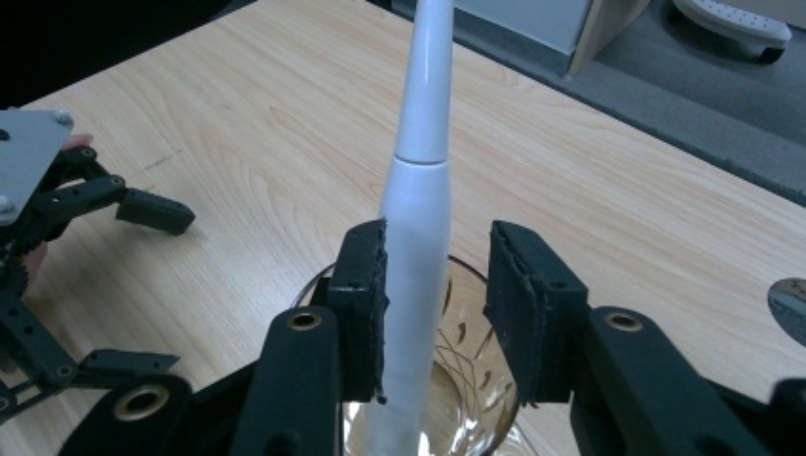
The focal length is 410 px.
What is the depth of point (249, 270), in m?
0.258
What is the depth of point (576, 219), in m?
0.280
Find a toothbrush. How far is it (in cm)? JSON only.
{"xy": [415, 204], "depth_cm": 9.5}
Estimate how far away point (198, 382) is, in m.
0.219
